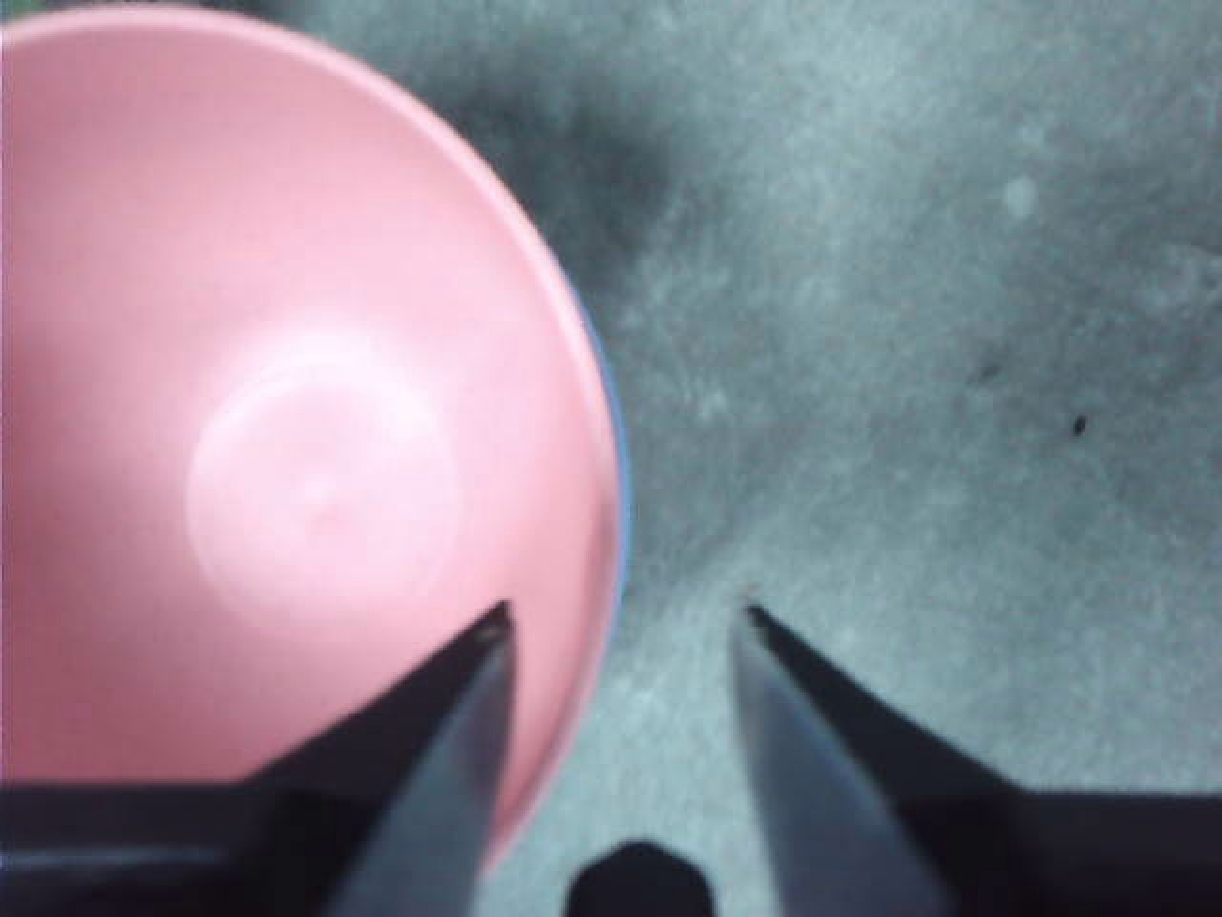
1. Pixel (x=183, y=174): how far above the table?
Its height is 61 mm.
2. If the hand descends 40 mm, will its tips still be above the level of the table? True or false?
true
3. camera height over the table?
It's 212 mm up.
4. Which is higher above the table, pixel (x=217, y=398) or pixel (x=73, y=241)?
Pixel (x=73, y=241) is higher.
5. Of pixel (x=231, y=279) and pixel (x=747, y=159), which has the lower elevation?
Pixel (x=747, y=159) is lower.
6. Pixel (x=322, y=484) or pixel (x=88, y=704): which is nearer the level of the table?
It's pixel (x=322, y=484).
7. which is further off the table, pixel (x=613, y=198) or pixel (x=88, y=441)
It's pixel (x=88, y=441).
